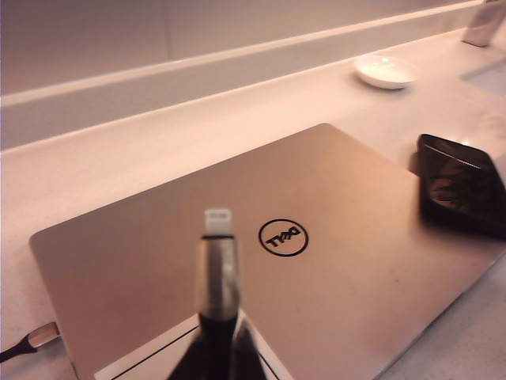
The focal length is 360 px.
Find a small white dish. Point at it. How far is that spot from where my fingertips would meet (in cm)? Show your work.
Where the fingertips would meet: at (224, 335), depth: about 9.5 cm
Small white dish: at (385, 70), depth: about 59.4 cm
Forward = object depth - fingertip depth = 59.4 - 9.5 = 49.9 cm
Right of the fingertips: about 21.6 cm
Down from the fingertips: about -23.6 cm
Distance = sqrt(forward^2 + right^2 + down^2) = sqrt(49.9^2 + 21.6^2 + (-23.6)^2) = 59.3 cm
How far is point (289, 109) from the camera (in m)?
0.493
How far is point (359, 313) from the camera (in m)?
0.240
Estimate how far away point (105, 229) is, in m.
0.283
